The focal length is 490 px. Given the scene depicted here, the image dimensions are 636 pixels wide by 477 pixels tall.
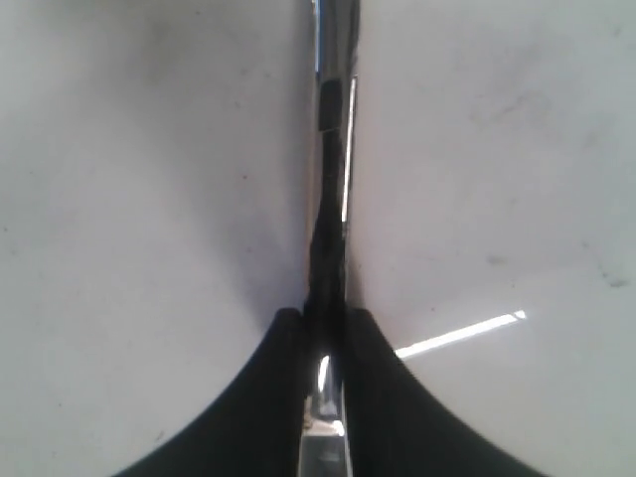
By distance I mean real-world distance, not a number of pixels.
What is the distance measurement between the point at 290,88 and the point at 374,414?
66mm

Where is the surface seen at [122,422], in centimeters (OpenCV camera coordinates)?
(-5.1, 5.4, 13.0)

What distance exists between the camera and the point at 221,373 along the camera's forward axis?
0.126 metres

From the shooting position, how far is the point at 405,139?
0.106 meters

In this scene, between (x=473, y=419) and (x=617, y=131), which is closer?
(x=617, y=131)

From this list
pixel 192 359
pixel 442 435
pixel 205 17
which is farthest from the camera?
pixel 192 359

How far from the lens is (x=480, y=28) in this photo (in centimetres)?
9.9

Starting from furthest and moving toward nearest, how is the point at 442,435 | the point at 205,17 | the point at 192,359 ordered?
the point at 192,359, the point at 205,17, the point at 442,435

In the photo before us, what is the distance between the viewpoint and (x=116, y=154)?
111 millimetres

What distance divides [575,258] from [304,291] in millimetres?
62

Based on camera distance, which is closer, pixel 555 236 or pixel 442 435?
pixel 442 435

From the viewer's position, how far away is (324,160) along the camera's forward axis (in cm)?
10.7

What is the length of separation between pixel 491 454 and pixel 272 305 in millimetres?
65

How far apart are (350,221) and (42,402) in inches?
3.68

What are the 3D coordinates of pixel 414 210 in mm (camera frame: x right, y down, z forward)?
(22, -1, 111)

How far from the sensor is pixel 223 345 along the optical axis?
0.123 meters

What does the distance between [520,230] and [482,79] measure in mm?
34

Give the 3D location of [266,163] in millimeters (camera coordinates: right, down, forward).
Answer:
(-11, -12, 109)

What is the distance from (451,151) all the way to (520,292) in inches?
1.46

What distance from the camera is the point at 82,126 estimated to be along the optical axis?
0.109 m

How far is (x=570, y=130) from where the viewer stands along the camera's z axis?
103 millimetres

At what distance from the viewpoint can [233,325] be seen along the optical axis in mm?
122

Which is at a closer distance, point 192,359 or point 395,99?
point 395,99
